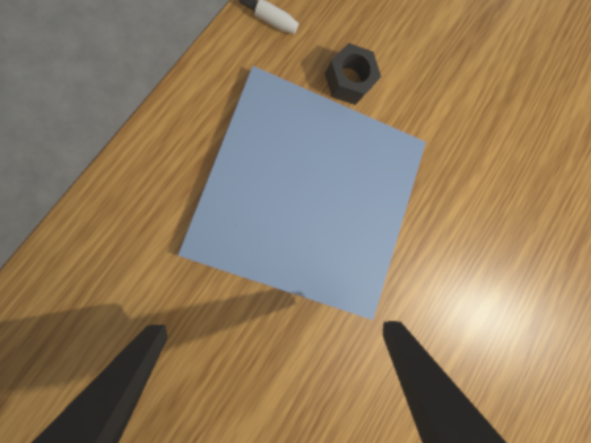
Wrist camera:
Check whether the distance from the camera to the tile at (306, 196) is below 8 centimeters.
no
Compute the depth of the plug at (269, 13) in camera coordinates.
approximately 0.168 meters
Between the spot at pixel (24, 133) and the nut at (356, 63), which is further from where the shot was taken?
the spot at pixel (24, 133)
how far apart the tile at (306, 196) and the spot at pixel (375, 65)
approximately 0.083 meters
